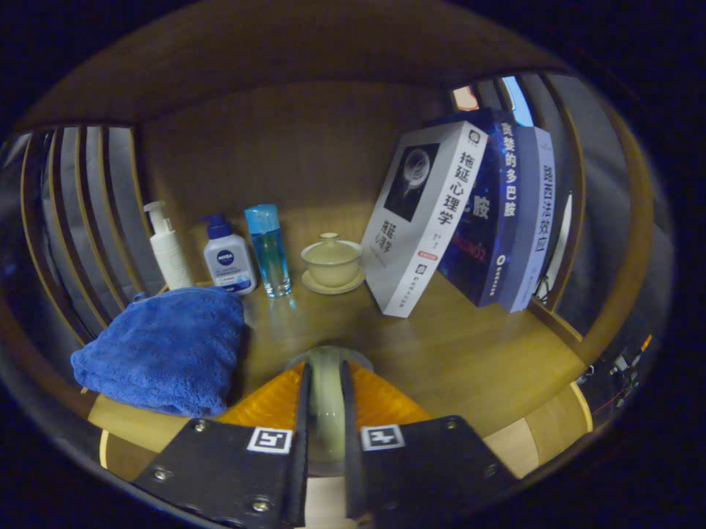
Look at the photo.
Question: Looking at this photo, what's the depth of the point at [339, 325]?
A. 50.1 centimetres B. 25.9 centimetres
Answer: B

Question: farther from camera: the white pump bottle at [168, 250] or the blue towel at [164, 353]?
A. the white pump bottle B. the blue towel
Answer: A

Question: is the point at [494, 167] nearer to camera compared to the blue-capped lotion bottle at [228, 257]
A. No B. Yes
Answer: B

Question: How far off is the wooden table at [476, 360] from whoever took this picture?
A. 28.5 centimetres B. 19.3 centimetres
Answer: B

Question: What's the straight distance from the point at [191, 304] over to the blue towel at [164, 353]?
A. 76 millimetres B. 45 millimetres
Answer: A

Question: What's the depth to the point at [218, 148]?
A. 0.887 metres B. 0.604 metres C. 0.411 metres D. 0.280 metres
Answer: D

